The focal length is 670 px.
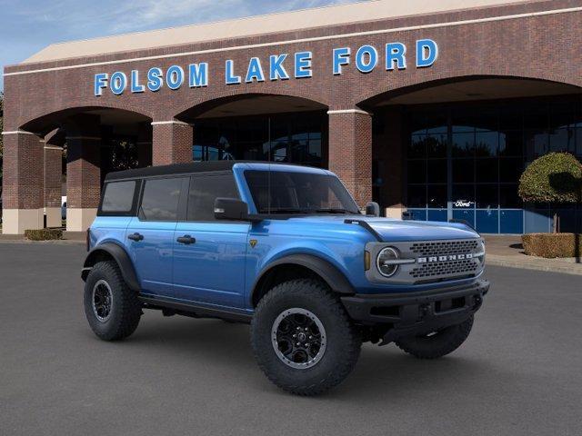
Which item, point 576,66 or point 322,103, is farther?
point 322,103

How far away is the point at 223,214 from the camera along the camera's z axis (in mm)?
6043

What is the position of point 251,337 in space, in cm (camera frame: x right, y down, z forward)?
(-35, 106, 589)

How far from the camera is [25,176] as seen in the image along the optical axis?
117ft

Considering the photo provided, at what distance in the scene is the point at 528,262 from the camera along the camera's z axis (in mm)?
19188

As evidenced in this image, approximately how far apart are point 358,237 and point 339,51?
72.9ft

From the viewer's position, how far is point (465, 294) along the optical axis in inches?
236

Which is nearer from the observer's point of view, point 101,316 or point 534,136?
point 101,316

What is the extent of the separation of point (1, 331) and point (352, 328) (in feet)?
17.1

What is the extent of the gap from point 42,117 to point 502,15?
23.5 meters

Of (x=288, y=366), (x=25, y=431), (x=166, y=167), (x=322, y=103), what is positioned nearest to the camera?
(x=25, y=431)

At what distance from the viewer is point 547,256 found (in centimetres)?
2091

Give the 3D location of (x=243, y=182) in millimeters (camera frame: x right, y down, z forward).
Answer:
(-476, -358, 6641)

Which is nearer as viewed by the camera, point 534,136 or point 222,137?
point 534,136

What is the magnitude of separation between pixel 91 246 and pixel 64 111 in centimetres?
2819

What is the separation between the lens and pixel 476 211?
111 ft

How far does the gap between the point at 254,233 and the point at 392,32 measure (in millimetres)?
21160

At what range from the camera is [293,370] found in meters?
5.66

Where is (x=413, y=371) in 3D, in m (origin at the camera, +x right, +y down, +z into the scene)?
(1.20, 1.51, 6.54)

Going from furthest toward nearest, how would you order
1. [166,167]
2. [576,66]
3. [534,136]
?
[534,136]
[576,66]
[166,167]

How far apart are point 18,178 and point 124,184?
98.4 feet

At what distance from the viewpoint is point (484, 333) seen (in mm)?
8547

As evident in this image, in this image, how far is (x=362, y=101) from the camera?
26.3 meters
